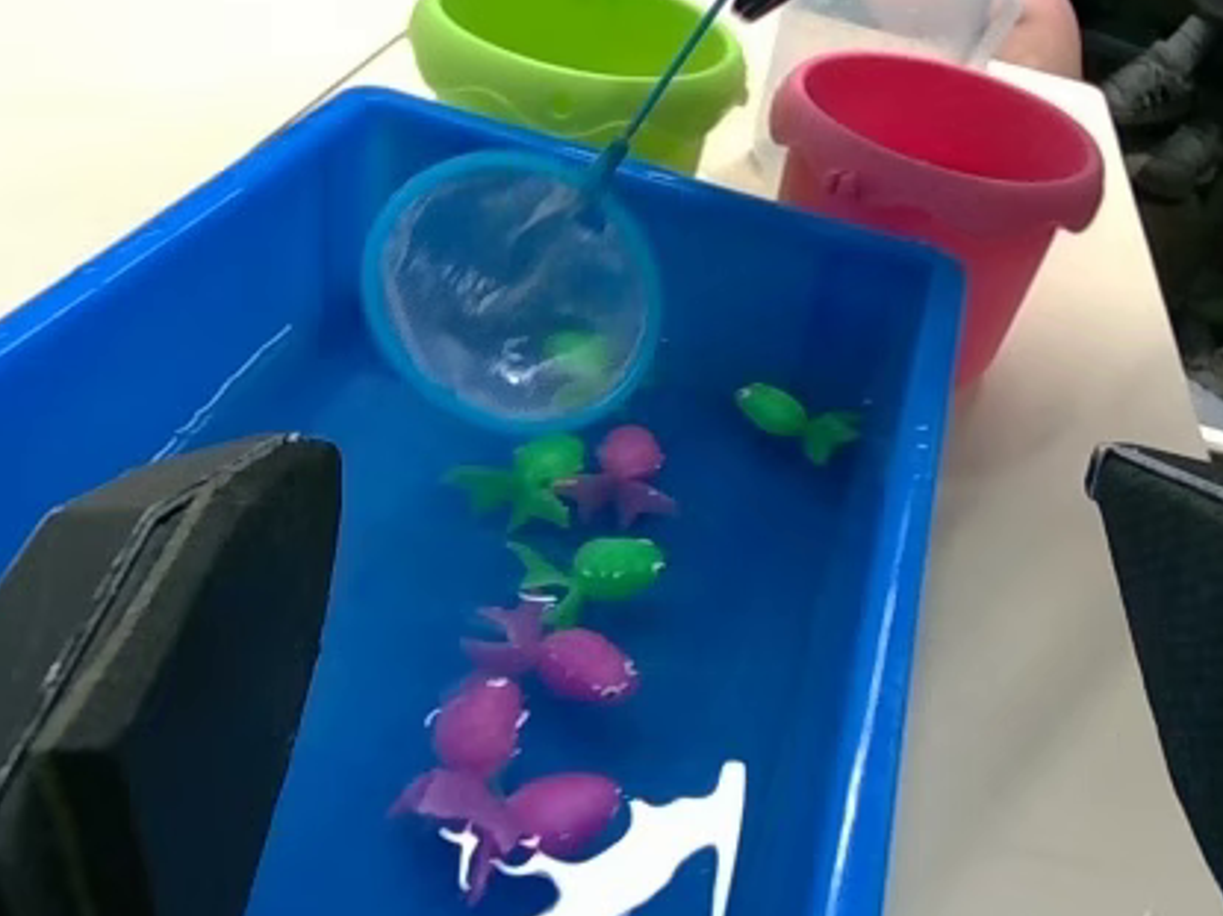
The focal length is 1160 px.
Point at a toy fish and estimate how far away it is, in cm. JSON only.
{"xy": [614, 569], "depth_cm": 28.3}
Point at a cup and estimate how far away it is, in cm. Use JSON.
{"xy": [888, 119], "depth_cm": 44.8}
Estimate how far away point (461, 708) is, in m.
0.248
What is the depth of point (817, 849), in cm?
18.2
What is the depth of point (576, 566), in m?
0.284
